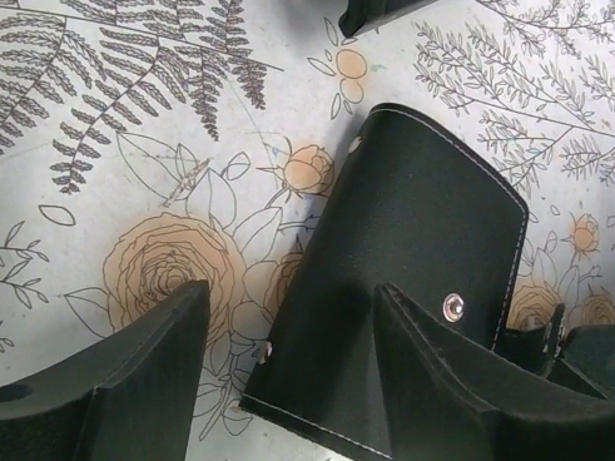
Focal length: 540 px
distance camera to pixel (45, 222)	5.3 inches.
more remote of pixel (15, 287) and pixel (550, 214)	Pixel (550, 214).
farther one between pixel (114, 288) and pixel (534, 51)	Pixel (534, 51).
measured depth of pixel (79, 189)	5.5 inches.
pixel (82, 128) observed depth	5.6 inches.
